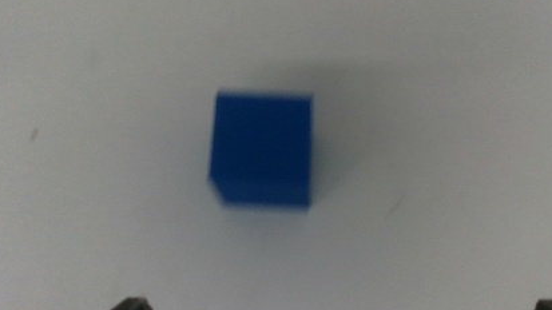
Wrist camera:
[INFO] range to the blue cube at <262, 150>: 0.298 m
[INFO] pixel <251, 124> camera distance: 0.304 m
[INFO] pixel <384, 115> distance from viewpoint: 0.358 m
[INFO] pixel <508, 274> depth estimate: 0.320 m
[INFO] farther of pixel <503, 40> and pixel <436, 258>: Pixel <503, 40>
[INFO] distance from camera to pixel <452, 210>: 0.335 m
